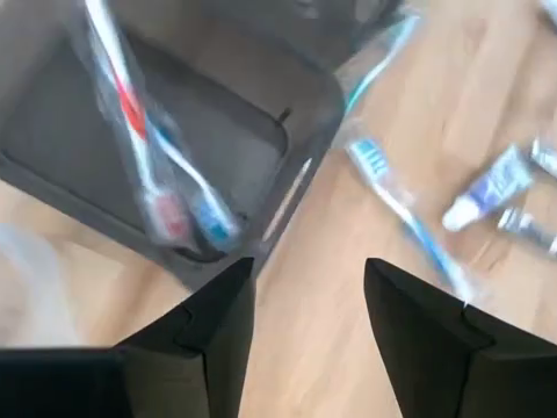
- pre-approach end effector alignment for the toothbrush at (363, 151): Right by 5.3cm and up by 0.2cm.
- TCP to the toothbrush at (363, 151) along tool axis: 18.4cm.
